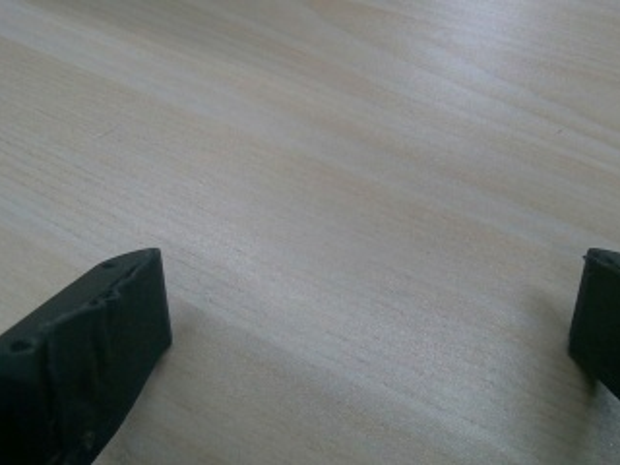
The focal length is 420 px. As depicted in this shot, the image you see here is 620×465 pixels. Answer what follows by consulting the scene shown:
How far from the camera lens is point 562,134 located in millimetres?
122

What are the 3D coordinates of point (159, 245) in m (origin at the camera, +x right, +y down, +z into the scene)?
(-0.039, 0.003, 0.111)

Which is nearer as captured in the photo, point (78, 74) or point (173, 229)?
point (173, 229)

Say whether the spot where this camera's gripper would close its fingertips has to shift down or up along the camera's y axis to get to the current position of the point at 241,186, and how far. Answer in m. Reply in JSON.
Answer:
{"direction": "up", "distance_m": 0.019}

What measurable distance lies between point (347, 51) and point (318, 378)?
4.14 inches

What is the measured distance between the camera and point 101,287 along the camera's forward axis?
0.068 m

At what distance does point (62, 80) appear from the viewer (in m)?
0.140

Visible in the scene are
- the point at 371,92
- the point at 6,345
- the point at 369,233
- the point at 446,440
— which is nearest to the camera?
the point at 6,345

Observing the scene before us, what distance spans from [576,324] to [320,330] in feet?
0.176

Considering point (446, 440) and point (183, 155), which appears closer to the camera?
point (446, 440)

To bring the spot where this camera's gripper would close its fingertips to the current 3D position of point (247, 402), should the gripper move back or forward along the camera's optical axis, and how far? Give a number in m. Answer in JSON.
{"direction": "back", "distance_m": 0.019}

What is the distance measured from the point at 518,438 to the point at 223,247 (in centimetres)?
8.1

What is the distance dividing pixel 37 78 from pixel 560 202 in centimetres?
16.6

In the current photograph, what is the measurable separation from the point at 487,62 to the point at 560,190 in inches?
2.01

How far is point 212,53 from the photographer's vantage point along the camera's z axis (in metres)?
0.143

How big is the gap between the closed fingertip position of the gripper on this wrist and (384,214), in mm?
13

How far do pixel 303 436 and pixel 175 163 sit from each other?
81 mm

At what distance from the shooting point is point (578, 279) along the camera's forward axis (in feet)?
0.334

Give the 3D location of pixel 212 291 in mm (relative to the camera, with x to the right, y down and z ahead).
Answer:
(-24, 15, 105)

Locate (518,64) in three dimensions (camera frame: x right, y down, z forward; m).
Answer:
(0.069, -0.055, 0.135)

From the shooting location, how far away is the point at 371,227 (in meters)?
0.111

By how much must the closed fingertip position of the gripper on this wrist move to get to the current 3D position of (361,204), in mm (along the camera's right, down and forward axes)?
(0, -14, 2)

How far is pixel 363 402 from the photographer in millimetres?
92

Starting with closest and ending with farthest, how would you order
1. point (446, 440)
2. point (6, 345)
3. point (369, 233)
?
point (6, 345)
point (446, 440)
point (369, 233)

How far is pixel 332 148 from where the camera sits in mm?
123

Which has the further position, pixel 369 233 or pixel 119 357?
pixel 369 233

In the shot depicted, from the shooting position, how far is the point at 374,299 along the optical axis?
4.02 inches
